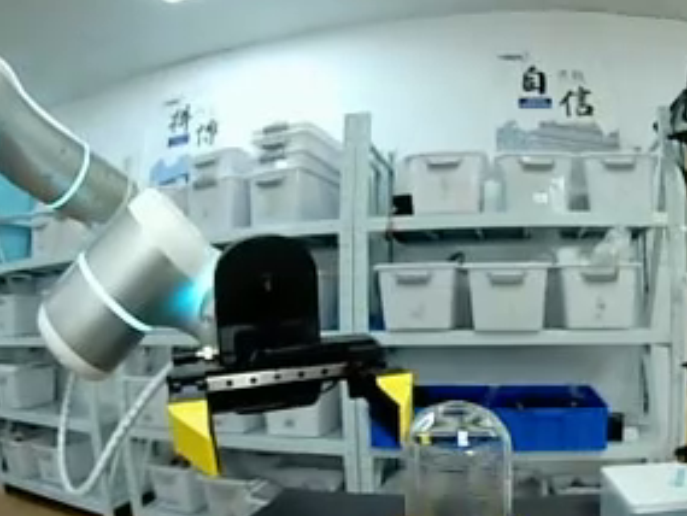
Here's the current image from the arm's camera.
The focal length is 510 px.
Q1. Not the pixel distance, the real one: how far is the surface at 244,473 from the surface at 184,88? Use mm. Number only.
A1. 2242

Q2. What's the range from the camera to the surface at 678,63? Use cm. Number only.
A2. 208.0

